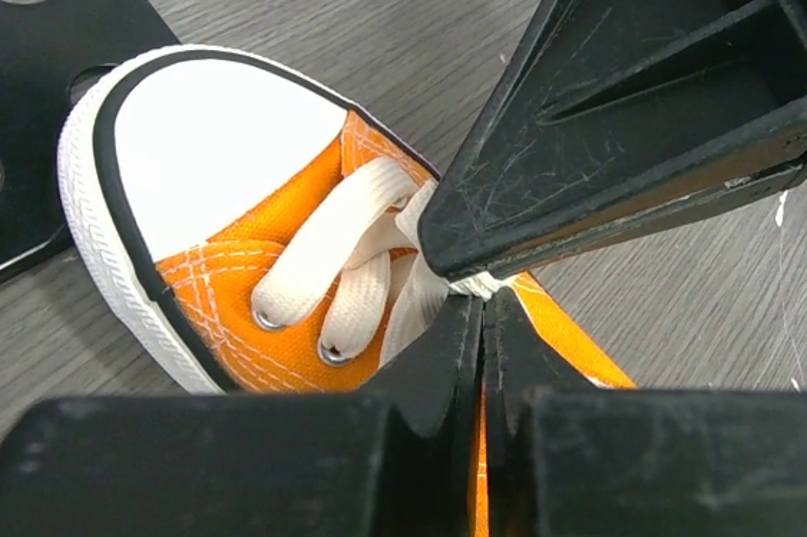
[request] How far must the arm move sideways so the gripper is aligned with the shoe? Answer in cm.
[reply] 5.3 centimeters left
